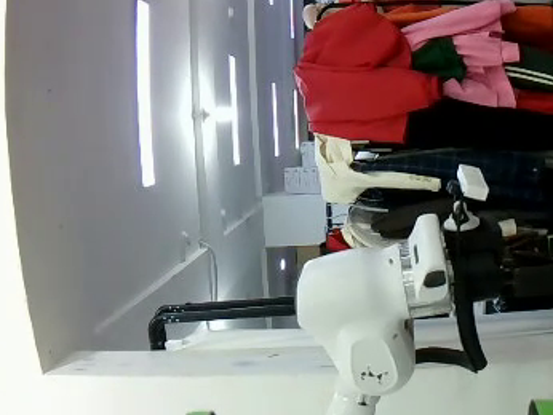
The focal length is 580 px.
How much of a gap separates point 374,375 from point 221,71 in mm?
4071

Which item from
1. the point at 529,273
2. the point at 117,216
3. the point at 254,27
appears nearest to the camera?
the point at 529,273

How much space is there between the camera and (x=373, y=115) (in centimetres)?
175.1

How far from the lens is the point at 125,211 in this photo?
9.230ft

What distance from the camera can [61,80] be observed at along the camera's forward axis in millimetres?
2254

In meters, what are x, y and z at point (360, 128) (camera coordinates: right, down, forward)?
(0.257, -0.248, 1.783)

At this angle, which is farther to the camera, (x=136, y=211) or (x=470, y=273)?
(x=136, y=211)

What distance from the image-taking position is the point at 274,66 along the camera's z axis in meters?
5.928

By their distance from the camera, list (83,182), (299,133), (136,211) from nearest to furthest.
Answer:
(83,182) < (136,211) < (299,133)

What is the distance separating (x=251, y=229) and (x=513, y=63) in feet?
12.165

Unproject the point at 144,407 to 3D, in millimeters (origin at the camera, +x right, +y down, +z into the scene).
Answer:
(-478, 688, 1921)

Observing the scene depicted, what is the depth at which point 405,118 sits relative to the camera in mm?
1744

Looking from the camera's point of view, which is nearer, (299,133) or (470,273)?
(470,273)

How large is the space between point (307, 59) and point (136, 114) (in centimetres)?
144.2

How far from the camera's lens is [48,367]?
2.032 m

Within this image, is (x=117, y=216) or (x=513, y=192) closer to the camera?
(x=513, y=192)

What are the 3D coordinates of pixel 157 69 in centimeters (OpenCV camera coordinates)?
(-69.7, -79.3, 324.7)

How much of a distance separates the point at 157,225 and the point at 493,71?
210.3cm

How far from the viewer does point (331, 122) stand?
5.944ft

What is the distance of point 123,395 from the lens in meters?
1.930

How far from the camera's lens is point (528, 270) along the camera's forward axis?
56.6 cm

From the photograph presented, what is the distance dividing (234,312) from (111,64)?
53.79 inches

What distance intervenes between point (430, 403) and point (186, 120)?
249.5 cm
